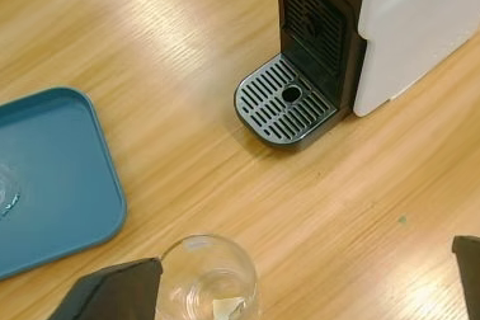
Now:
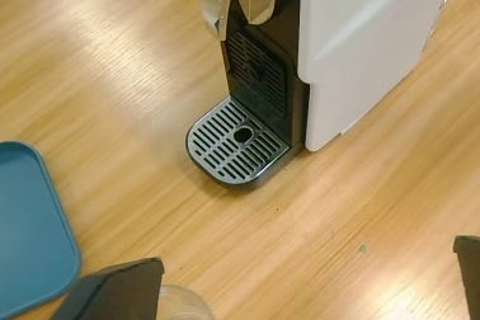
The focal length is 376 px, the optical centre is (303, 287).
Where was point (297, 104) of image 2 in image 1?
[351, 64]
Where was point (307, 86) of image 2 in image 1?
[365, 44]
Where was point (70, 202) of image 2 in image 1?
[118, 152]
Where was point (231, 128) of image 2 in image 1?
[280, 87]
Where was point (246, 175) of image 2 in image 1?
[292, 136]
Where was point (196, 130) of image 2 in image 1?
[244, 86]
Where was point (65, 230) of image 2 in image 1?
[112, 179]
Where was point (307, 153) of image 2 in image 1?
[354, 117]
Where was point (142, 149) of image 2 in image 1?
[190, 104]
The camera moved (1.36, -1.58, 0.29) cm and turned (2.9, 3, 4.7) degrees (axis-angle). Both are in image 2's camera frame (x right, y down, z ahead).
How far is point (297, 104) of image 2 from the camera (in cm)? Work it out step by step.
In image 1: (351, 64)
Lens distortion: small
Corrected for the turn = (351, 64) rotated by (-2.9, -3, -4.7) degrees = (313, 88)
Parallax in x = 313 − 297 = 16 px
Pixels from centre = 313 − 303 = 10 px
Depth = (focal length × move right − pixels from centre × move ahead) ÷ parallax = (376 × 1.36 − 10 × 0.29) ÷ 16 = (511.36 − 2.9) ÷ 16 = 508.46 ÷ 16 = 31.8 cm
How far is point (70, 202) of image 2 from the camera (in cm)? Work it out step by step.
In image 1: (118, 152)
Lens distortion: small
Corrected for the turn = (118, 152) rotated by (-2.9, -3, -4.7) degrees = (86, 186)
Parallax in x = 86 − 70 = 16 px
Pixels from centre = 86 − 303 = -217 px
Depth = (focal length × move right − pixels from centre × move ahead) ÷ parallax = (376 × 1.36 − (-217) × 0.29) ÷ 16 = (511.36 − (-62.93)) ÷ 16 = 574.29 ÷ 16 = 35.9 cm
